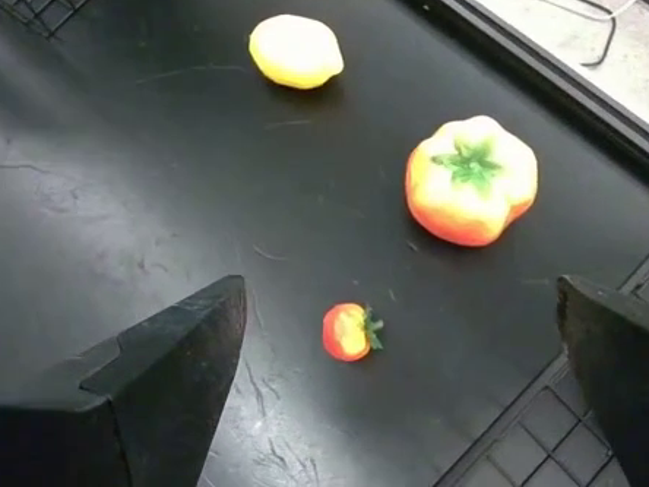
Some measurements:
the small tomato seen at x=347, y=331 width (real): 3.4 centimetres
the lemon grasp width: 6.8 centimetres
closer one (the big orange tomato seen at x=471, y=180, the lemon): The big orange tomato
